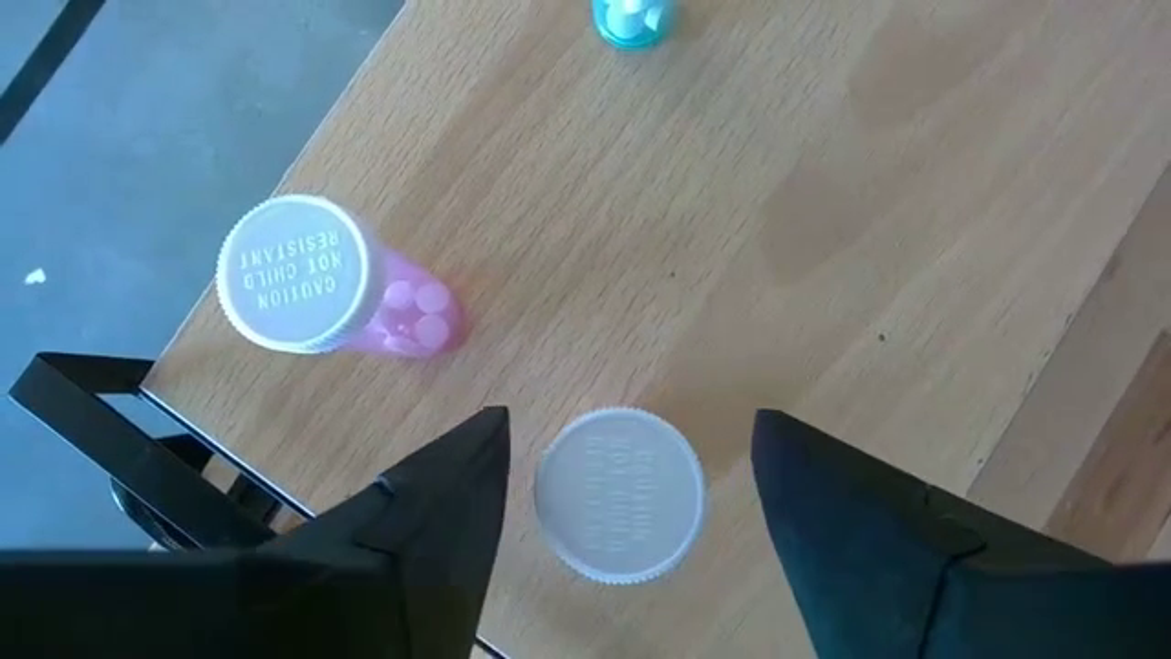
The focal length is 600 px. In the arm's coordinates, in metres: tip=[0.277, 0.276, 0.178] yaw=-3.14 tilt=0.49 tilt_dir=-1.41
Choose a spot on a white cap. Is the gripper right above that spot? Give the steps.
White cap: at (619, 475)
Where the gripper would land: (644, 437)
Gap right in the picture ≈ -0.004 m
Gap up in the picture ≈ -0.004 m
Picture right, in the arm's axes = (cos(yaw), sin(yaw)) = (cos(-3.14), sin(-3.14)) = (-1.000, -0.002)
Picture up, in the arm's axes = (-sin(yaw), cos(yaw)) = (0.002, -1.000)
Move = gap right * picture right + gap up * picture up = -0.004 * (-1.000, -0.002) + (-0.004) * (0.002, -1.000) = (0.004, 0.004) m
New position = tip + move = (0.277, 0.276) + (0.004, 0.004) = (0.281, 0.280) m
Length of the move = sqrt(0.004^2 + 0.004^2) = 0.006 m
Lined up (within 0.02 m)? 0.006 < 0.02, so yes
